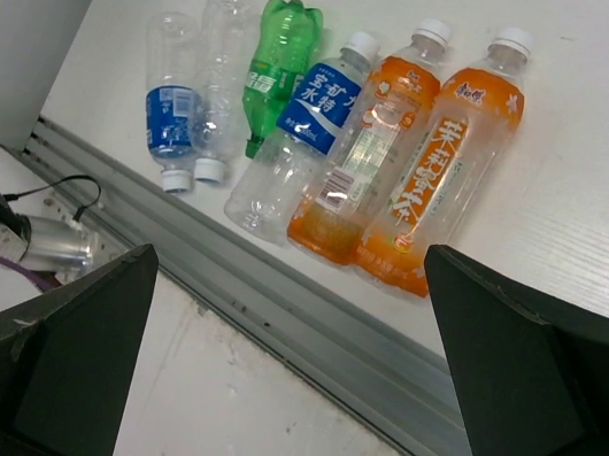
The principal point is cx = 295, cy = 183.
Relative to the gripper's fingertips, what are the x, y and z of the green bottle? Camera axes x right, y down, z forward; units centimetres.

[-0.2, -17.4, 28.3]

